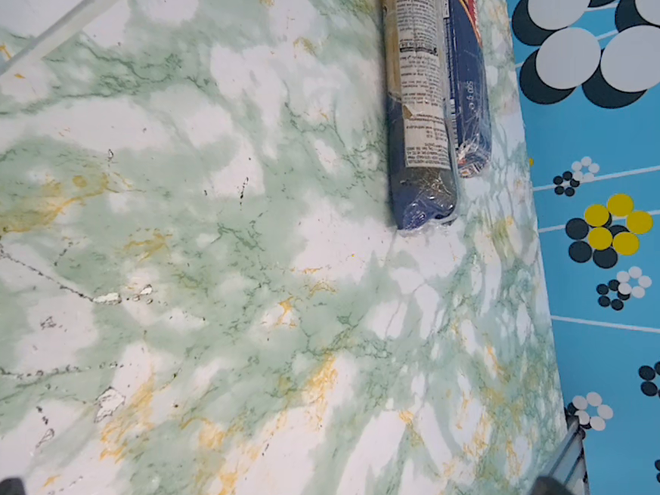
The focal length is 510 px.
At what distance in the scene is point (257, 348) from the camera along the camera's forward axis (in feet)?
0.829

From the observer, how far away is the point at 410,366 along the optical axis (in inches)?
14.92

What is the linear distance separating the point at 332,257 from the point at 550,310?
54.3 centimetres

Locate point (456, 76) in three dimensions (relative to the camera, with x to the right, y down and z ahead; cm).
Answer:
(10.1, -13.1, 41.9)

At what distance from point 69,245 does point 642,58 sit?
2.420ft

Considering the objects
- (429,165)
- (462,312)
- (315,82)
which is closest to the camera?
(315,82)

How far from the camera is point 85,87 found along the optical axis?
185 millimetres

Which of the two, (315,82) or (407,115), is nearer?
(315,82)

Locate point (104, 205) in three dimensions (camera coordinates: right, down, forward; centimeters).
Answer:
(-8.8, -1.6, 18.9)

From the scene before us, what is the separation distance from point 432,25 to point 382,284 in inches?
7.49

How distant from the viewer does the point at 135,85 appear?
204mm

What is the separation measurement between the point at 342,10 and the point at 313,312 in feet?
0.652

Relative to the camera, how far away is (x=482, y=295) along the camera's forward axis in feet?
1.688

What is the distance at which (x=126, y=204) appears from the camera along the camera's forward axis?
0.646ft

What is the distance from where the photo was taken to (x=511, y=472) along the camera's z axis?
0.523 meters

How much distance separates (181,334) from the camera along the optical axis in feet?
0.706

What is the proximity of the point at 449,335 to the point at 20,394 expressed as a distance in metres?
0.344

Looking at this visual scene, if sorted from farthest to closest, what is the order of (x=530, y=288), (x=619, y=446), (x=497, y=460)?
(x=619, y=446) → (x=530, y=288) → (x=497, y=460)

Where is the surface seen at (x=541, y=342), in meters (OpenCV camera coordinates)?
(0.254, 0.106, 0.662)

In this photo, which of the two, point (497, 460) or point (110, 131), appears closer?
point (110, 131)

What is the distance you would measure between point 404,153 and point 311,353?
156 millimetres

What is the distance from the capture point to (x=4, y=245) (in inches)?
6.20
